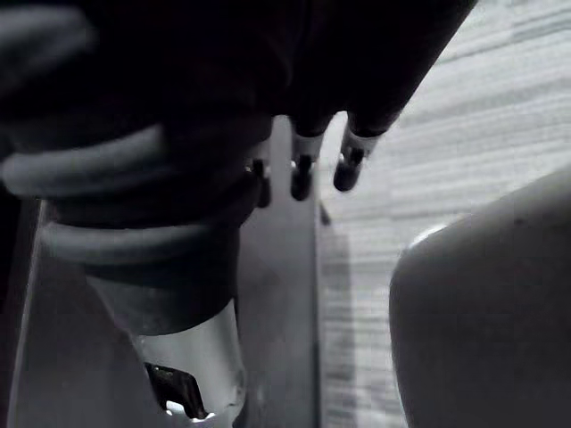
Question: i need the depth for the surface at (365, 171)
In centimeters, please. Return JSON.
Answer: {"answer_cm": 64.6}

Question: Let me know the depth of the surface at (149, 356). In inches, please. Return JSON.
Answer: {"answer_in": 3.0}

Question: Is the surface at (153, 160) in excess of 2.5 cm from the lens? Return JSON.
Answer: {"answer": true}

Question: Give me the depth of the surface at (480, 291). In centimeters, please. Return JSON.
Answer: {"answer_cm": 13.8}

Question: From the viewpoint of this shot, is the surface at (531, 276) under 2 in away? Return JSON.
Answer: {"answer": false}

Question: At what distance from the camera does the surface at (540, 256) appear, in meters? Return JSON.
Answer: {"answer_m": 0.132}

